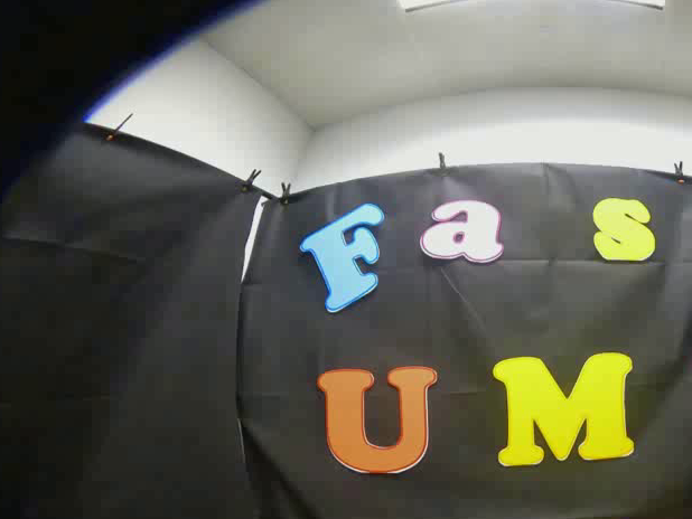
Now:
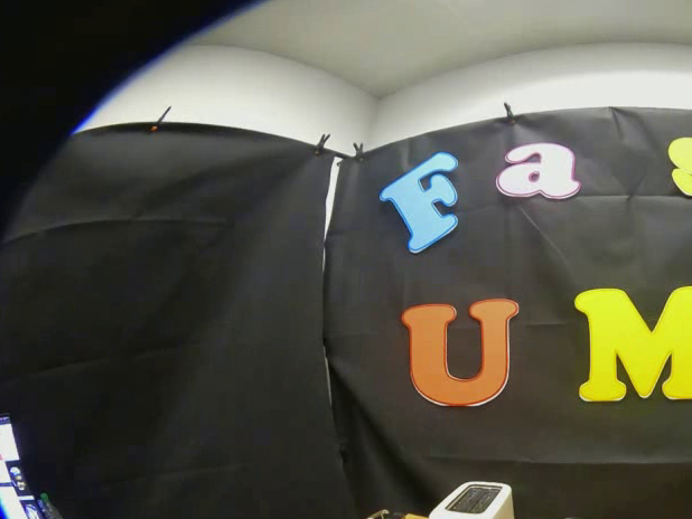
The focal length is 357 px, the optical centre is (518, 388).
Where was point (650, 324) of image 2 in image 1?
[565, 391]
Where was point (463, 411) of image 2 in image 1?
[383, 477]
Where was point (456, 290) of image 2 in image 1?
[374, 354]
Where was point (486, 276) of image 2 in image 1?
[405, 341]
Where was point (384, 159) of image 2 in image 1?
[310, 204]
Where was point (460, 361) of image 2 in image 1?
[379, 429]
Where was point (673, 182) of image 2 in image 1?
[594, 246]
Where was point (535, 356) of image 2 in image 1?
[454, 423]
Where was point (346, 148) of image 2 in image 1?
[273, 187]
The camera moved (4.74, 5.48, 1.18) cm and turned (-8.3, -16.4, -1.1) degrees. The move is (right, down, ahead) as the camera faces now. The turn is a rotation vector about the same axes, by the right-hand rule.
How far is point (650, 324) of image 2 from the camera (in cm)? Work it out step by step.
In image 1: (565, 391)
Lens distortion: too large to triangulate
Estimated depth ~ 76.0 cm
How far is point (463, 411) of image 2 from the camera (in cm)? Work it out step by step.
In image 1: (383, 477)
Lens distortion: too large to triangulate
Estimated depth ~ 87.4 cm
